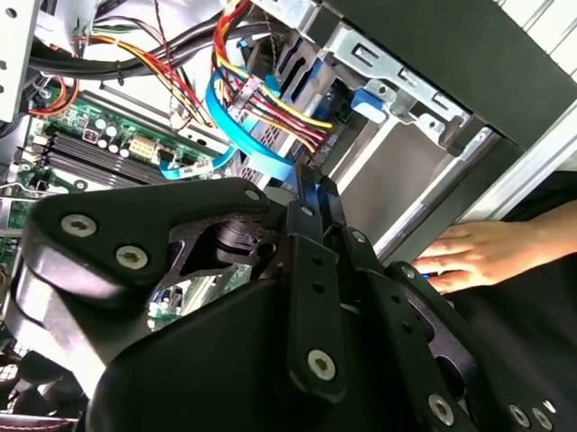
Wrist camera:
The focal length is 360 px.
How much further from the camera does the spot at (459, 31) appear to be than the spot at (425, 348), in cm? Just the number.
6.1

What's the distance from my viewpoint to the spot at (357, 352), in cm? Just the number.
8.1

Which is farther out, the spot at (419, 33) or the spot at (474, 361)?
spot at (419, 33)

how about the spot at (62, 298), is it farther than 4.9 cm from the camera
yes

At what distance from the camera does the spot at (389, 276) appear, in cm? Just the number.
12.1

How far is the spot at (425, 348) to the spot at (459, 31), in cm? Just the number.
12.7

